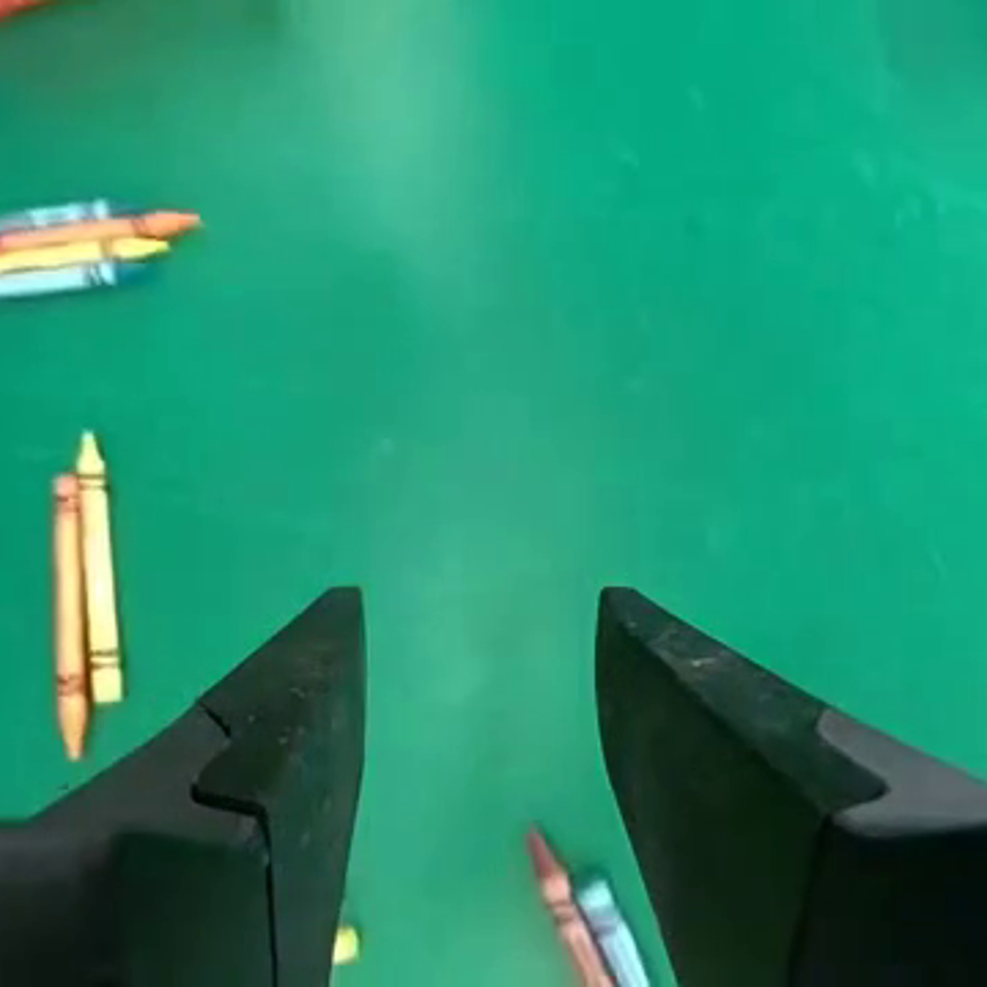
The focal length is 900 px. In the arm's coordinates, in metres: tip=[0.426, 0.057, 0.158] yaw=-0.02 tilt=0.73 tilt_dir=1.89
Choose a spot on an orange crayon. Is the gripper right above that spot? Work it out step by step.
Orange crayon: pixel (160, 223)
Going straight down, the gripper lands at: (605, 721)
Offset right in the image ≈ -0.147 m
Offset up in the image ≈ 0.176 m
Image right, in the arm's axes = (cos(yaw), sin(yaw)) = (cos(-0.02), sin(-0.02)) = (1.000, -0.020)
Image up, in the arm's axes = (-sin(yaw), cos(yaw)) = (0.020, 1.000)
Move = offset right * image right + offset up * image up = -0.147 * (1.000, -0.020) + 0.176 * (0.020, 1.000) = (-0.143, 0.179) m
New position = tip + move = (0.426, 0.057) + (-0.143, 0.179) = (0.283, 0.236) m
Length of the move = sqrt((-0.143)^2 + 0.179^2) = 0.229 m
Lined up (within 0.02 m)? 0.229 >= 0.02, so no
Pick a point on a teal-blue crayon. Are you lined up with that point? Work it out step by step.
Teal-blue crayon: pixel (94, 275)
Going straight down, the gripper lands at: (605, 721)
Offset right in the image ≈ -0.171 m
Offset up in the image ≈ 0.159 m
Image right, in the arm's axes = (cos(yaw), sin(yaw)) = (cos(-0.02), sin(-0.02)) = (1.000, -0.020)
Image up, in the arm's axes = (-sin(yaw), cos(yaw)) = (0.020, 1.000)
Move = offset right * image right + offset up * image up = -0.171 * (1.000, -0.020) + 0.159 * (0.020, 1.000) = (-0.168, 0.162) m
New position = tip + move = (0.426, 0.057) + (-0.168, 0.162) = (0.258, 0.219) m
Length of the move = sqrt((-0.168)^2 + 0.162^2) = 0.233 m
Lined up (within 0.02 m)? 0.233 >= 0.02, so no
